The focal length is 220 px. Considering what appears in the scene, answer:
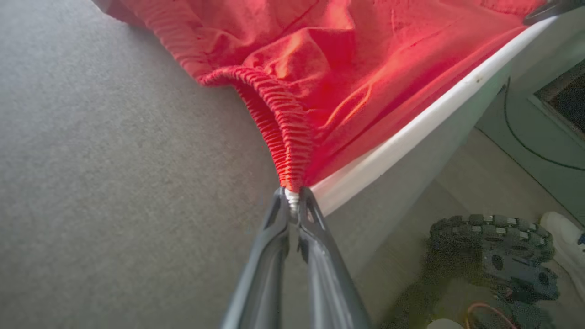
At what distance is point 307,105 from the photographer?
13.3cm

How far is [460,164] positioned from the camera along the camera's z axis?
630mm

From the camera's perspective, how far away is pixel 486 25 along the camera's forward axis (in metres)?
0.19

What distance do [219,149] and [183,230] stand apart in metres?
0.05

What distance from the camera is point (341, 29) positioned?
0.15 meters

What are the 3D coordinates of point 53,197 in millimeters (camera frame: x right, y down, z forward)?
(-117, 11, 103)

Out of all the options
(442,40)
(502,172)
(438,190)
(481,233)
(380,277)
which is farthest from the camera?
(502,172)

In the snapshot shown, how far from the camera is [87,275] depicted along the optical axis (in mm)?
99

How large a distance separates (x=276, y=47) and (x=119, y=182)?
0.396 ft

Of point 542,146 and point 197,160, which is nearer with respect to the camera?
point 197,160

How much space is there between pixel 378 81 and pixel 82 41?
19.1 centimetres

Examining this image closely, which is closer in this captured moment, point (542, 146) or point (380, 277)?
point (380, 277)

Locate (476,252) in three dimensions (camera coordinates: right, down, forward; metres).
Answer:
(0.323, 0.138, 0.380)

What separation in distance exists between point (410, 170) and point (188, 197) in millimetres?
144

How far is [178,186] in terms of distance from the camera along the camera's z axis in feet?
0.39

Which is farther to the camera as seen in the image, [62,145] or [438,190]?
[438,190]

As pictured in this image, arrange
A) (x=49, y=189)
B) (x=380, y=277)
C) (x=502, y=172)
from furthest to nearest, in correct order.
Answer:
(x=502, y=172) → (x=380, y=277) → (x=49, y=189)

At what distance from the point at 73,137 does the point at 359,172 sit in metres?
0.15

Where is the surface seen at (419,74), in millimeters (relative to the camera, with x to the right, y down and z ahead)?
(89, -70, 155)

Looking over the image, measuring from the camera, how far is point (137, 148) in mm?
120

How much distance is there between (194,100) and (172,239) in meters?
0.08

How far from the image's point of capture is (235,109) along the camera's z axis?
141mm

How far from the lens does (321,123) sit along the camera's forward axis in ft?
0.43
